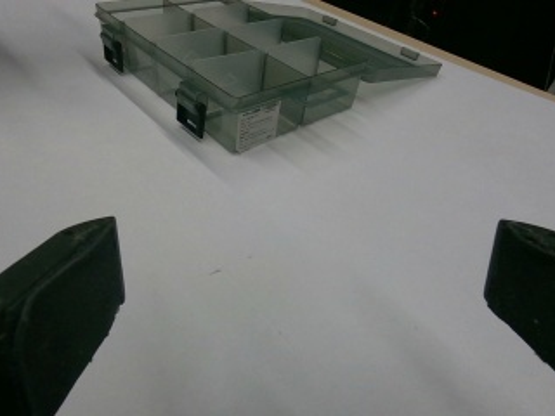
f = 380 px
What's the depth of the box at (241,71) in this frame?
Options: 0.13 meters | 0.55 meters | 0.27 meters | 1.12 meters

0.27 meters

I'm checking: the surface at (78,132) further than 0.51 meters from the camera?
Options: Yes | No

No

How much farther off is the white label at (259,122) than the surface at (163,259)?
Options: 0.09 meters | 0.20 meters | 0.06 meters | 0.13 meters

0.06 meters

What's the range from the camera to the surface at (550,342)?
Options: 0.12 meters | 0.08 meters

0.08 meters

